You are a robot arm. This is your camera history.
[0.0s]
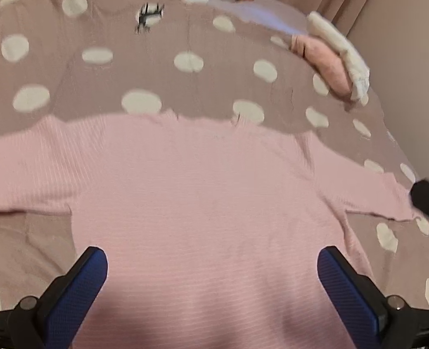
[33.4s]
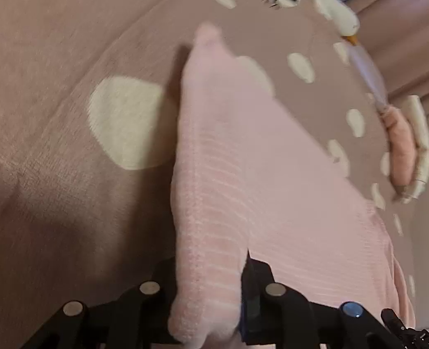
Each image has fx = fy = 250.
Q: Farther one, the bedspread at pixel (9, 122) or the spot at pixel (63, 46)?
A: The spot at pixel (63, 46)
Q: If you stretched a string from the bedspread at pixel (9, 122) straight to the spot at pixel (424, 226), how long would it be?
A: 1484 millimeters
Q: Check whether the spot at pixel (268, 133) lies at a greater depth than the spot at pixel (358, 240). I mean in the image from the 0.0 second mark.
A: Yes
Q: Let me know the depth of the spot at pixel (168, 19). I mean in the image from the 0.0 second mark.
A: 539 millimeters
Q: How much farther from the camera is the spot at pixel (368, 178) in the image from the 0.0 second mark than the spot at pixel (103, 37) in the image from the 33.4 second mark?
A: 321 millimeters
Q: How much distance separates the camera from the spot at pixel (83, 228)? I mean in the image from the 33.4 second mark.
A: 109 millimeters
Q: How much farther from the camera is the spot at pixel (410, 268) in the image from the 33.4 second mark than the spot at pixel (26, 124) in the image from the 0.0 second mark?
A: 263 millimeters
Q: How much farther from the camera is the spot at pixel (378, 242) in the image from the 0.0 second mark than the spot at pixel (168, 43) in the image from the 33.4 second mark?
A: 155 millimeters
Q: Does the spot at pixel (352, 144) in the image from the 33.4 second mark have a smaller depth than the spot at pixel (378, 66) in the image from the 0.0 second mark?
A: Yes
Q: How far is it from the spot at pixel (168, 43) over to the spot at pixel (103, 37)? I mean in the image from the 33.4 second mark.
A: 66 millimeters
